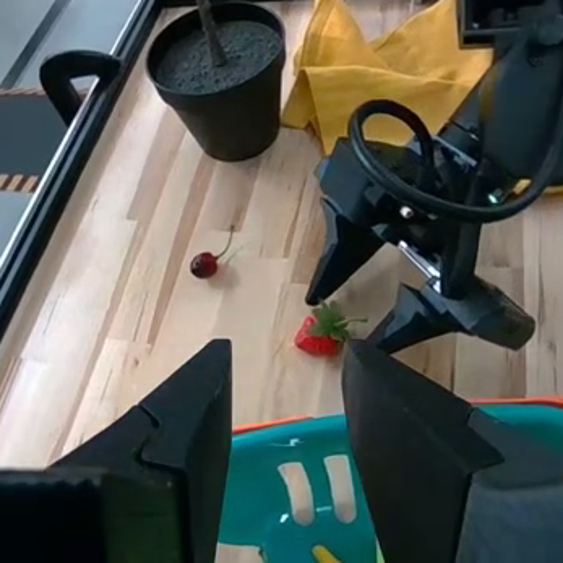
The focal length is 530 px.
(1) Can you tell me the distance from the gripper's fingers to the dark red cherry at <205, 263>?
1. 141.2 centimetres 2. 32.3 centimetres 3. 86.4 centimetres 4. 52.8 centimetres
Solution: 2.
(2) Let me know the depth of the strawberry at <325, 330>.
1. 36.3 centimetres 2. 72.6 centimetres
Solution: 1.
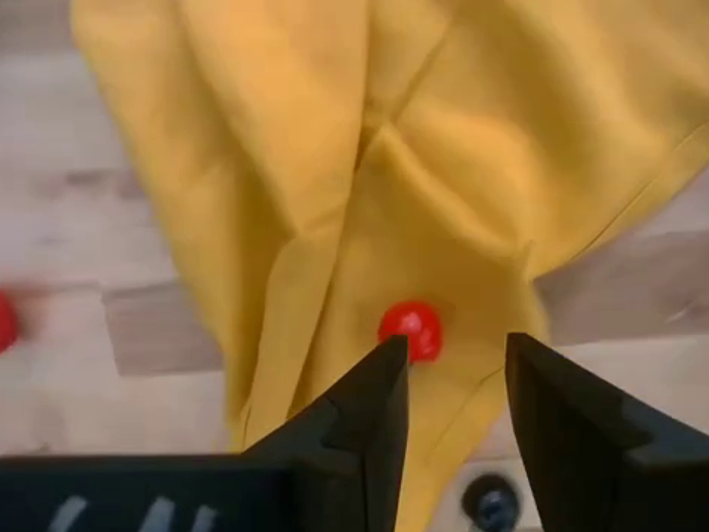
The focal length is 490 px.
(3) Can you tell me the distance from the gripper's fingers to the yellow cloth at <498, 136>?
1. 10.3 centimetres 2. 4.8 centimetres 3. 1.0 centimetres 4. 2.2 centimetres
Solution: 1.
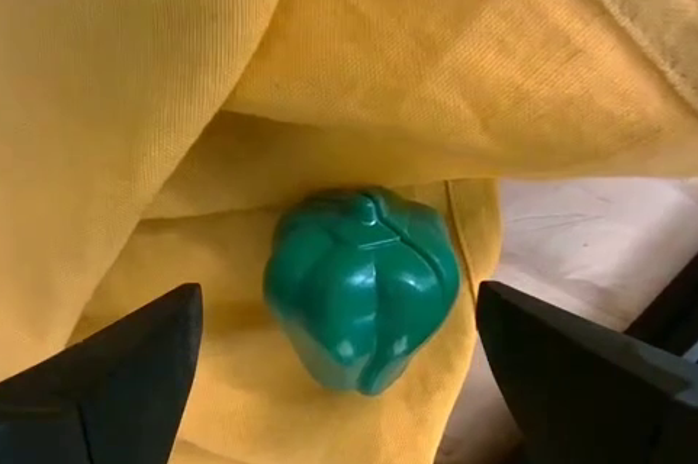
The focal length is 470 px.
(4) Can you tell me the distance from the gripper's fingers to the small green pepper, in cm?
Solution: 0.5 centimetres.
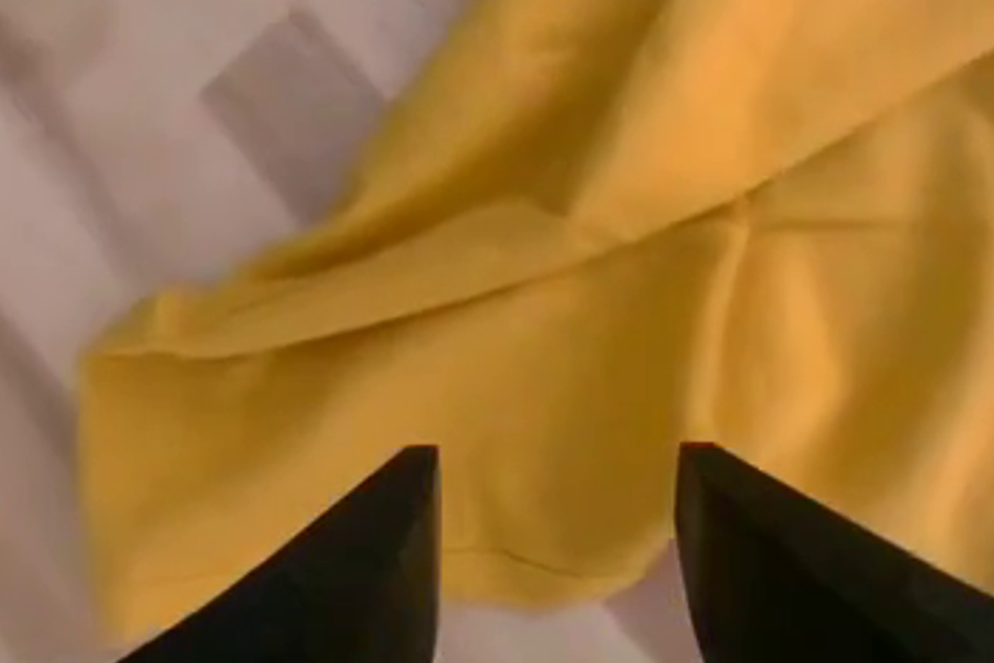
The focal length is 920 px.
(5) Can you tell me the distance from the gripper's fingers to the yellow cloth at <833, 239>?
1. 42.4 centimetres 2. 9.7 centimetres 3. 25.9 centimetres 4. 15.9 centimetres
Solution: 4.
